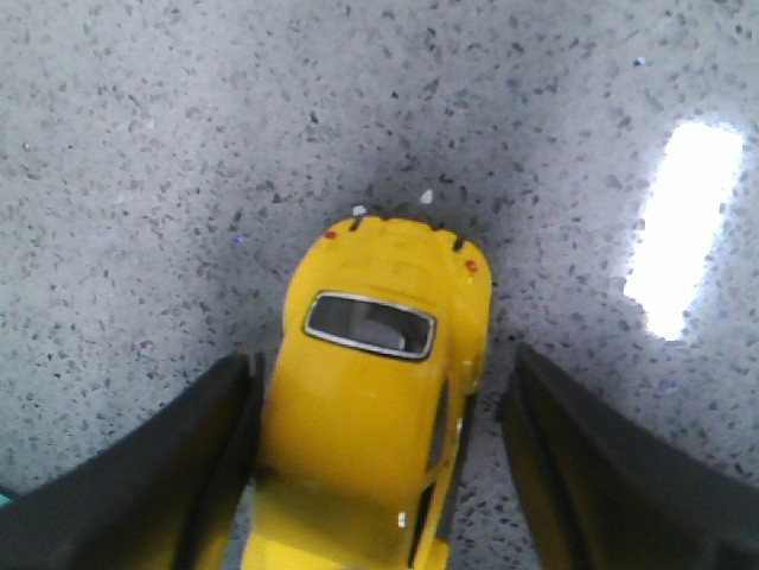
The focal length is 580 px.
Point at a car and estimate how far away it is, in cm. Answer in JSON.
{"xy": [381, 359], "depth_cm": 10.8}
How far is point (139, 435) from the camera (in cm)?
8.4
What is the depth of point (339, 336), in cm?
11.1
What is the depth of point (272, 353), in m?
0.157
